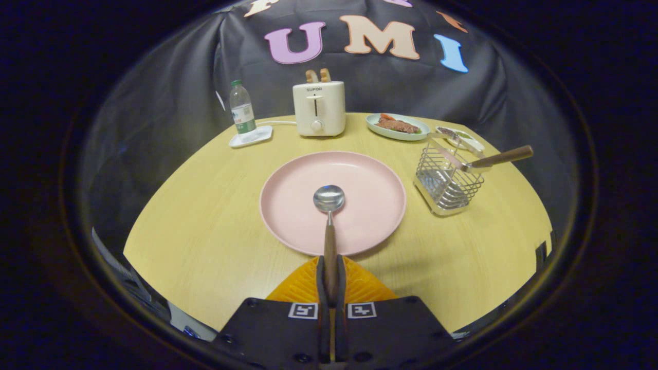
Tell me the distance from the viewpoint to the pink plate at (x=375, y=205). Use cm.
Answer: 23.6 centimeters.
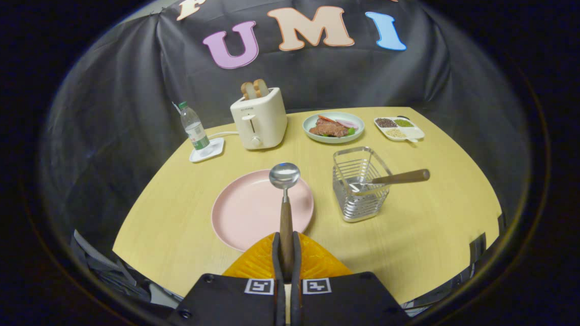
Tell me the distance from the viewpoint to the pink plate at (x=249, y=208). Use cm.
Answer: 32.5 centimeters.
